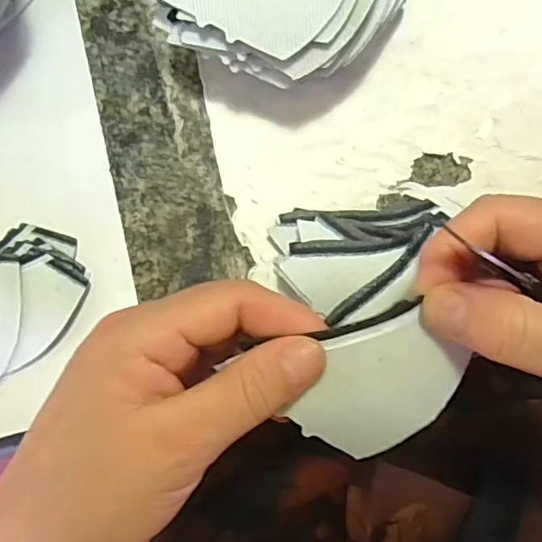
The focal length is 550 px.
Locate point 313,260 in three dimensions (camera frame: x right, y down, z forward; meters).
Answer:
(0.020, -0.005, 0.263)

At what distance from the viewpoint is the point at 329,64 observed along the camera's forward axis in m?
0.242

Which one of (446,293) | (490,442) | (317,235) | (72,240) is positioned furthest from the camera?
(490,442)

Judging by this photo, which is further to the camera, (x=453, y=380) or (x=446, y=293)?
(x=453, y=380)

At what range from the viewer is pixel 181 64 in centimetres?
28.1

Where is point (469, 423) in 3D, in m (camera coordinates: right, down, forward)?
(0.152, 0.116, 0.418)

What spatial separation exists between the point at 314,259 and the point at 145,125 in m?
0.112

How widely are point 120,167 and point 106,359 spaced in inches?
5.14

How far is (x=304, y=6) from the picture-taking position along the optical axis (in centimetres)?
22.9

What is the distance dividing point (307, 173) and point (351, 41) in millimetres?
69

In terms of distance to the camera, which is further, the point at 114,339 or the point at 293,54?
the point at 293,54

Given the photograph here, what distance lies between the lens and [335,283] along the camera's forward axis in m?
0.263

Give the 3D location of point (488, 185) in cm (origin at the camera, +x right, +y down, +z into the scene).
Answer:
(11.3, -4.4, 27.9)

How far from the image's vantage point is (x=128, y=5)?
280 mm

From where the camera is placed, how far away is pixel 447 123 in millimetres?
279

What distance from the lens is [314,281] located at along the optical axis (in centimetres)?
26.3

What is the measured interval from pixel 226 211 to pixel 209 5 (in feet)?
0.323

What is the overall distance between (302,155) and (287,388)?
13.2 cm

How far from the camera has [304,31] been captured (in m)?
0.231

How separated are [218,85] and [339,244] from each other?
104mm

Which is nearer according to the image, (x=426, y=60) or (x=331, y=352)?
(x=331, y=352)

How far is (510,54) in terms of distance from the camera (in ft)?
0.903

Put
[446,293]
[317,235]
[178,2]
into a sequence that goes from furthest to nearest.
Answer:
[317,235]
[178,2]
[446,293]
